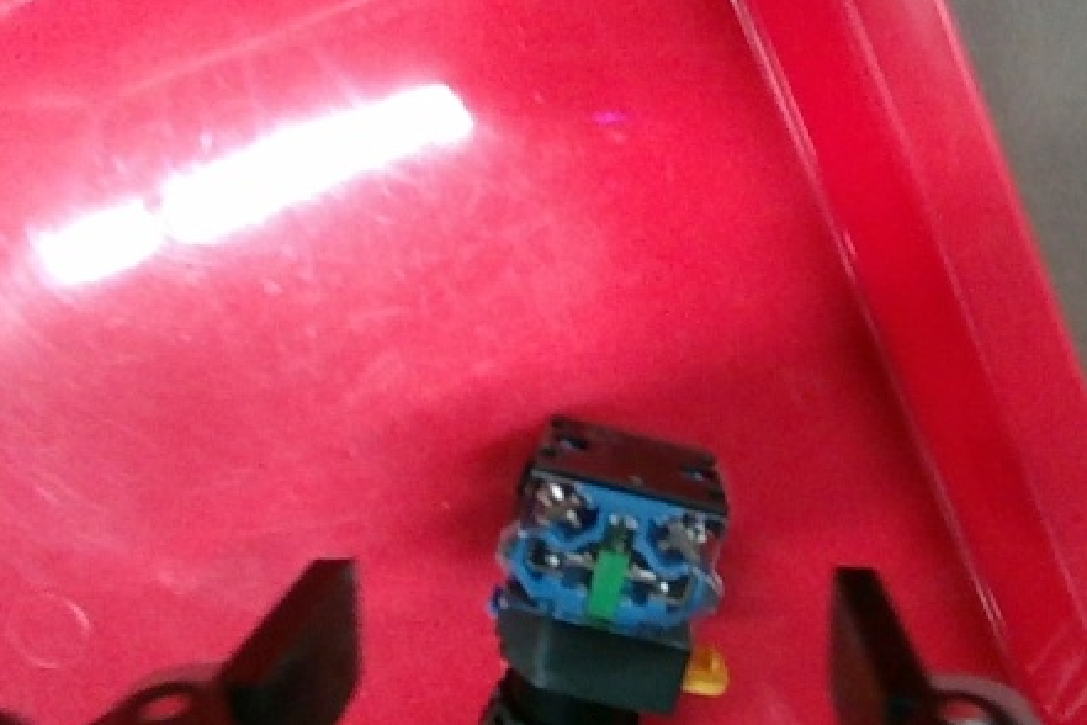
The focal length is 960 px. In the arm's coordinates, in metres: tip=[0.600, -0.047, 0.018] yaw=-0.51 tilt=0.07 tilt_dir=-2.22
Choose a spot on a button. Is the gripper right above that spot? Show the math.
Button: pixel (602, 593)
Spot straight below the gripper: (593, 635)
Error right in the image ~ 0.002 m
Error up in the image ~ 0.013 m
Image right, in the arm's axes = (cos(yaw), sin(yaw)) = (cos(-0.51), sin(-0.51)) = (0.873, -0.488)
Image up, in the arm's axes = (-sin(yaw), cos(yaw)) = (0.488, 0.873)
Move = error right * image right + error up * image up = 0.002 * (0.873, -0.488) + 0.013 * (0.488, 0.873) = (0.008, 0.010) m
Target = tip + move = (0.600, -0.047) + (0.008, 0.010) = (0.608, -0.037) m
Length of the move = sqrt(0.008**2 + 0.010**2) = 0.013 m
Lined up (within 0.02 m)? 0.013 < 0.02, so yes
